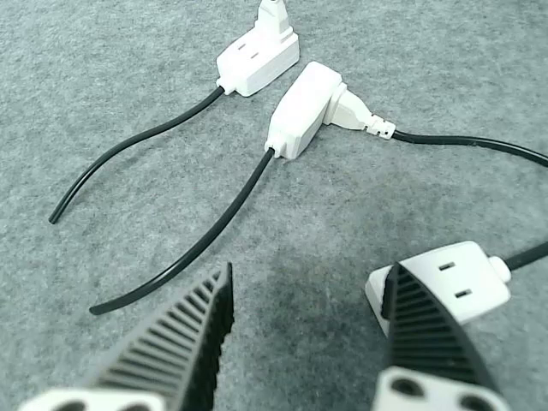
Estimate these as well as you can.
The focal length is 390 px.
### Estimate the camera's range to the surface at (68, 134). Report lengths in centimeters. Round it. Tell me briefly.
About 25 cm.

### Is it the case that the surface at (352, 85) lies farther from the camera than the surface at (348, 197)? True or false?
True.

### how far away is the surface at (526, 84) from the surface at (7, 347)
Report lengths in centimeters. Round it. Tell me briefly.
roughly 31 cm

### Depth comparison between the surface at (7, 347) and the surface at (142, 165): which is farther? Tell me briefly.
I think the surface at (142, 165).

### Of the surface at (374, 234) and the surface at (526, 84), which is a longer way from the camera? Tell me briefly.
The surface at (526, 84) is further.

